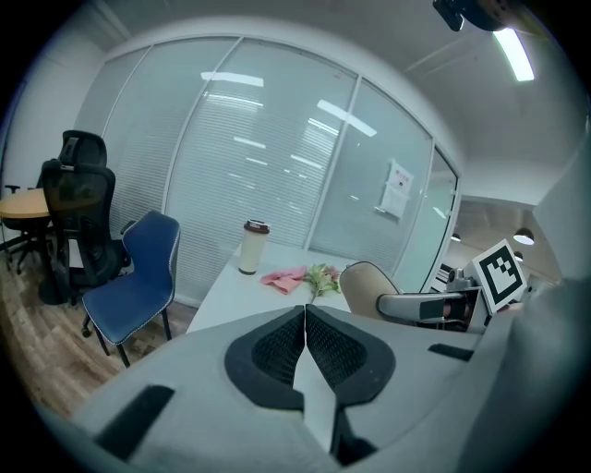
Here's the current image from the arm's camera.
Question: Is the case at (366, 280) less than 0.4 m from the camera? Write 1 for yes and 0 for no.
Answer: 1

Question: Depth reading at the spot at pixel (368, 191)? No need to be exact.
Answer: Approximately 1.03 m.

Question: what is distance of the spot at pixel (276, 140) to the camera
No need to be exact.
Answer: Approximately 0.80 m.

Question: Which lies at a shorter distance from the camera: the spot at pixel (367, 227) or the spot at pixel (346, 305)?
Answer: The spot at pixel (346, 305).

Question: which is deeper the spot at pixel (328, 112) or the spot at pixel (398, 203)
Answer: The spot at pixel (398, 203).

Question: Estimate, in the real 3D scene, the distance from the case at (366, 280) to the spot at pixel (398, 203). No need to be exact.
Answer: Approximately 1.29 m.

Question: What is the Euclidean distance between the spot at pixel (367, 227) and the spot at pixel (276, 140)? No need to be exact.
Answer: Approximately 0.97 m.

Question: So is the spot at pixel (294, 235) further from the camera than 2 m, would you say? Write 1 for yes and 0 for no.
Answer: 0

